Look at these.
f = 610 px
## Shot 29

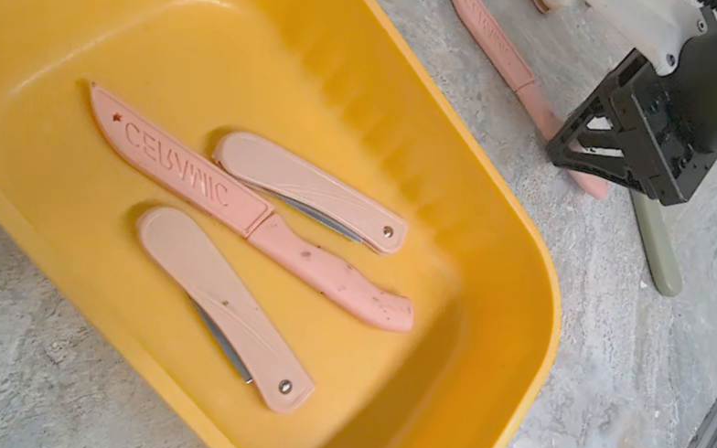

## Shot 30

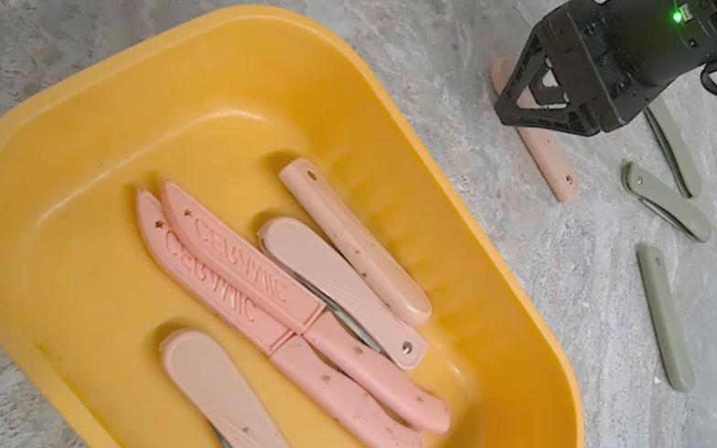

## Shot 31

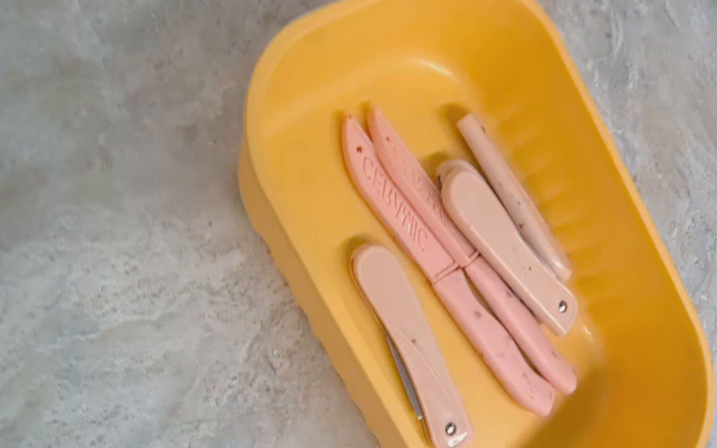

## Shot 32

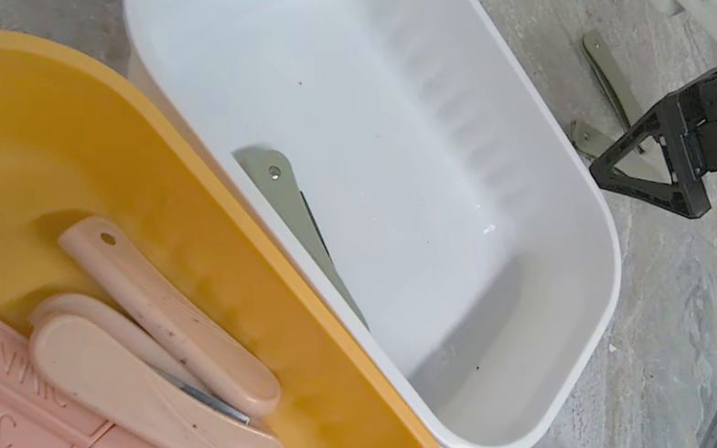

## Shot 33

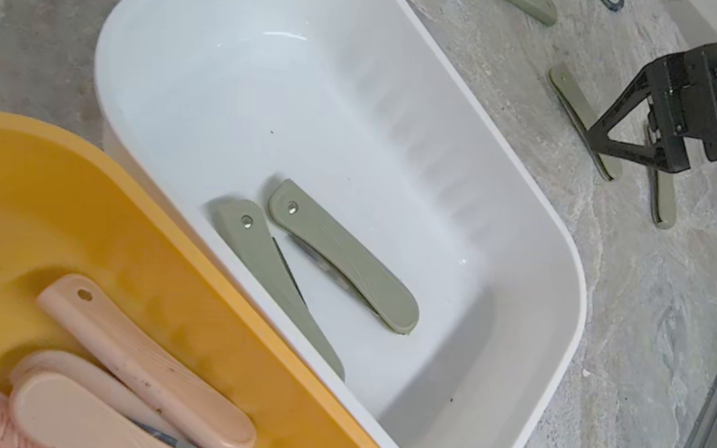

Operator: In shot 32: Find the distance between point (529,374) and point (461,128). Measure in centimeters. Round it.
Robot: Approximately 13 cm.
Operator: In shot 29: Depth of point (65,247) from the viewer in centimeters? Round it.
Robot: Approximately 26 cm.
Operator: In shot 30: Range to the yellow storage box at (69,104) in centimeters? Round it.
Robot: Approximately 21 cm.
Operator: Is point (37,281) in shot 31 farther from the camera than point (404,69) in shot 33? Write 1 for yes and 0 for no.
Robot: 0
